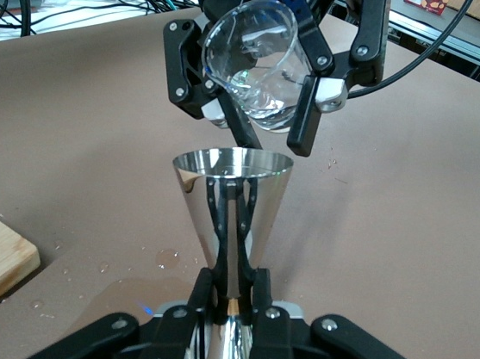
Prompt: Between the jigger at pixel <232, 186> and the cup at pixel <253, 52>, which is further from where the shot was taken?
Response: The cup

Prompt: Before I pick it up, is the cup at pixel <253, 52> wider than 0.1 m? Yes or no?
Response: No

Prompt: How far is the jigger at pixel <232, 186> from the cup at pixel <253, 52>?
Response: About 0.101 m

